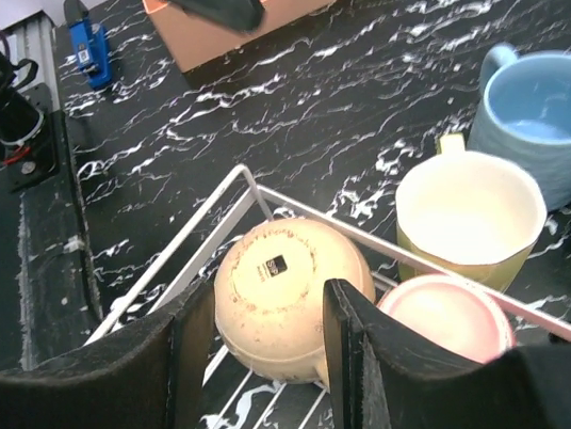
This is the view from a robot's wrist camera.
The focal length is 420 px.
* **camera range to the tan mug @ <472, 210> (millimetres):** 259
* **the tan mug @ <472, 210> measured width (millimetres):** 83
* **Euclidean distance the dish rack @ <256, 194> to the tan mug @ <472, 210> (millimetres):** 144
